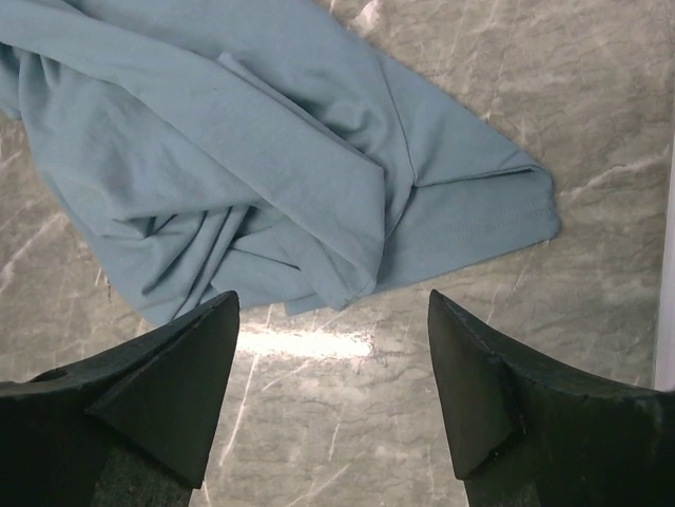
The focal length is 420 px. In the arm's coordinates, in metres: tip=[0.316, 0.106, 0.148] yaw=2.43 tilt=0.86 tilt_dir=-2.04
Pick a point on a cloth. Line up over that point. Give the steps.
Cloth: pixel (170, 163)
Where the gripper would land: (396, 269)
Offset right in the image: about -0.162 m
Offset up in the image: about 0.076 m
Image right, in the arm's axes = (cos(yaw), sin(yaw)) = (cos(2.43), sin(2.43)) = (-0.757, 0.653)
Image up, in the arm's axes = (-sin(yaw), cos(yaw)) = (-0.653, -0.757)
Move = offset right * image right + offset up * image up = -0.162 * (-0.757, 0.653) + 0.076 * (-0.653, -0.757) = (0.073, -0.163) m
New position = tip + move = (0.316, 0.106) + (0.073, -0.163) = (0.389, -0.057) m
Distance to move = sqrt(0.073^2 + (-0.163)^2) = 0.179 m
Already lined up (within 0.02 m)? 0.179 >= 0.02, so no
